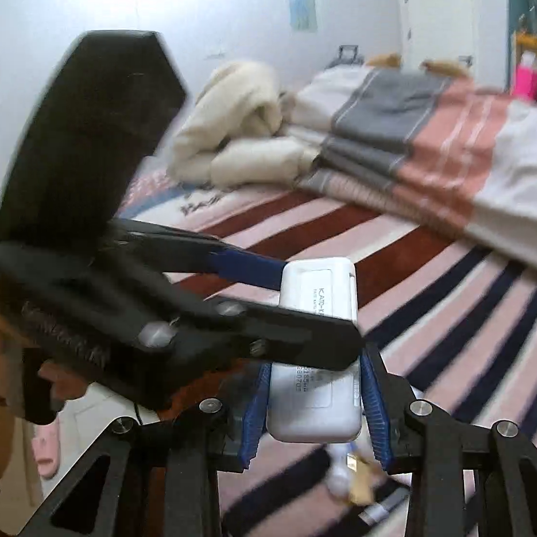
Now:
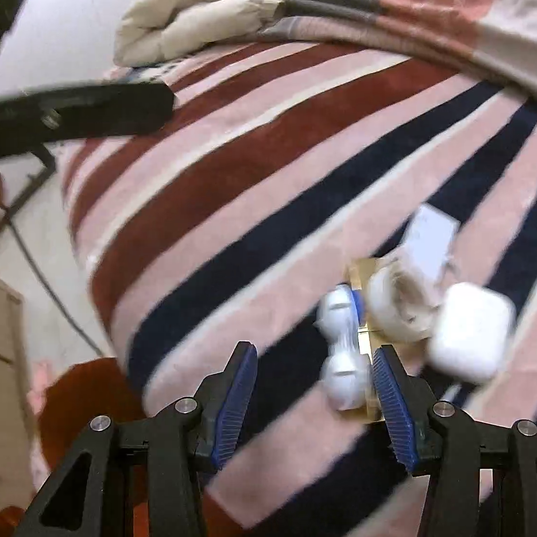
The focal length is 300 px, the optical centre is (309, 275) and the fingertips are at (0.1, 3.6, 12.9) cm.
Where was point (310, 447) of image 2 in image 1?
[315, 516]
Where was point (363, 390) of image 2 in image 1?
[351, 488]
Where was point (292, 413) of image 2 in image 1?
[303, 497]
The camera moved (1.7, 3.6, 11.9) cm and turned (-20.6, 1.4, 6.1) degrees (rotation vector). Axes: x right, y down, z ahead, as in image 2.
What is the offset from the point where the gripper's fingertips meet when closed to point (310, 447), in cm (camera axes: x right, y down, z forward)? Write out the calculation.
Same point in image 1: (315, 516)
Lens distortion: too large to triangulate
Depth ~ 12.8 cm
Right of the camera ~ 0.0 cm
Down from the camera ~ 8.3 cm
Offset = (right, down, depth) - fingertips = (0.0, 8.3, 12.8) - (0.1, 3.6, 12.9) = (-0.1, 4.7, -0.1) cm
Between the fingers? no
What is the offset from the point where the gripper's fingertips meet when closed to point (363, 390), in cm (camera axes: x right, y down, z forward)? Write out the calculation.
Same point in image 1: (351, 488)
Lens distortion: too large to triangulate
Depth ~ 12.4 cm
Right of the camera ~ 2.4 cm
Down from the camera ~ 5.1 cm
Offset = (right, down, depth) - fingertips = (2.4, 5.1, 12.4) - (0.1, 3.6, 12.9) = (2.3, 1.5, -0.5) cm
Between the fingers? maybe
